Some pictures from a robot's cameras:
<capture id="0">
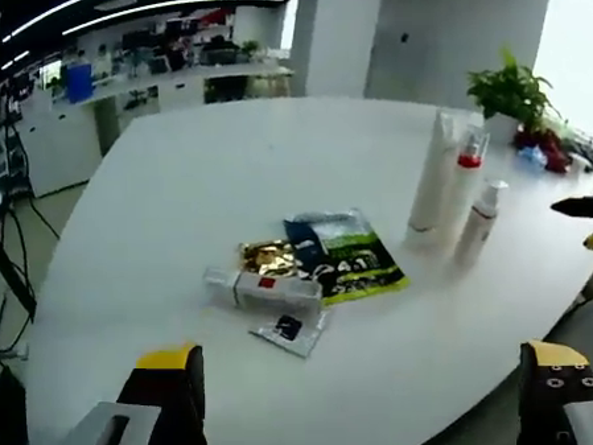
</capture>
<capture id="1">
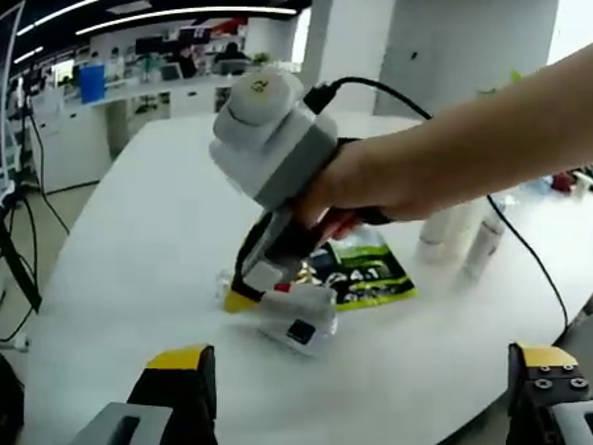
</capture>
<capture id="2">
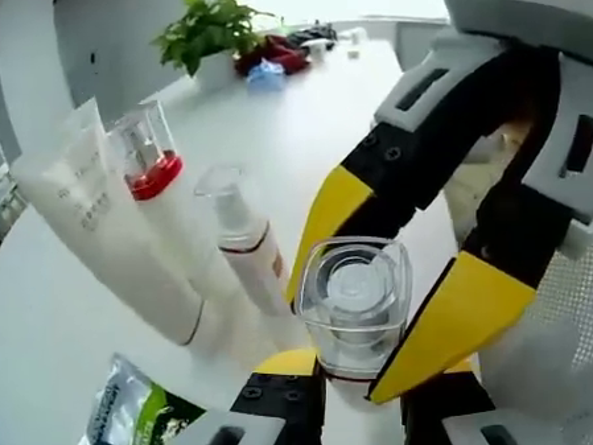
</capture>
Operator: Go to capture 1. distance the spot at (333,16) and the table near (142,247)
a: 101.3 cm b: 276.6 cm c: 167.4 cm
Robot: b
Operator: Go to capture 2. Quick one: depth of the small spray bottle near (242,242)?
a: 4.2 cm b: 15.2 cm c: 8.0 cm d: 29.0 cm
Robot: b
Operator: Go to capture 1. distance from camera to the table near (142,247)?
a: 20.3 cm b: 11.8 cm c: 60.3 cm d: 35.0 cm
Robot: d
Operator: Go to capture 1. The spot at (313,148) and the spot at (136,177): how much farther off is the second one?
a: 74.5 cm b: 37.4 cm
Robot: b
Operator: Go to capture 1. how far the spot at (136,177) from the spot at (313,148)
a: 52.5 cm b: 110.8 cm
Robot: a
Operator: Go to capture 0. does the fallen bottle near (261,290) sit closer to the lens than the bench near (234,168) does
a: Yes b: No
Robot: a
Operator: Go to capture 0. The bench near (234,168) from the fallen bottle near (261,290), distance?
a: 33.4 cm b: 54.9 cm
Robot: a
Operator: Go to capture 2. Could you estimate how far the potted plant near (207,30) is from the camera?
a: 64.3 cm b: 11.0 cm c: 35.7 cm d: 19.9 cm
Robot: a
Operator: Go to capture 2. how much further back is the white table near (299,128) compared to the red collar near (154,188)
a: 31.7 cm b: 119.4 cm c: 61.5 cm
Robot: a
